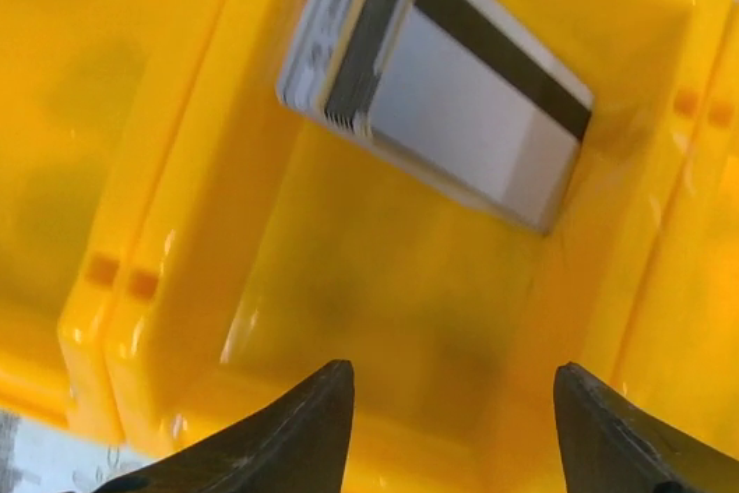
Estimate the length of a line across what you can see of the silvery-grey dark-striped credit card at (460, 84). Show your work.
Physical size ≈ 10.2 cm
Edges: (309, 0), (577, 149)
Apparent size = √((577 - 309)² + (149 - 0)²) = 307 px
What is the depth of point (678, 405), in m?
0.238
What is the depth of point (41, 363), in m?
0.168
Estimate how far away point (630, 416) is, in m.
0.105
